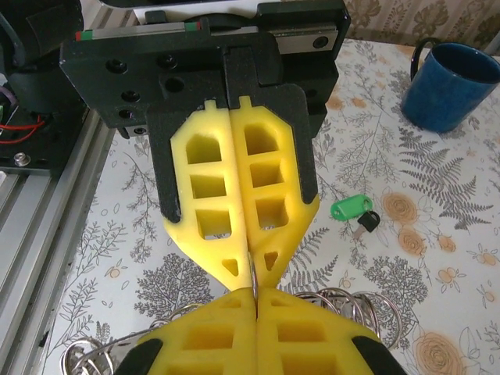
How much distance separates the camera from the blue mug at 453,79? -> 35 cm.
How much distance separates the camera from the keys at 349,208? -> 32 cm.
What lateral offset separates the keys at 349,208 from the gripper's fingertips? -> 10 cm right.
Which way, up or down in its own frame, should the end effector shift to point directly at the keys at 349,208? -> Down.
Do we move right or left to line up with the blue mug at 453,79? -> Right.
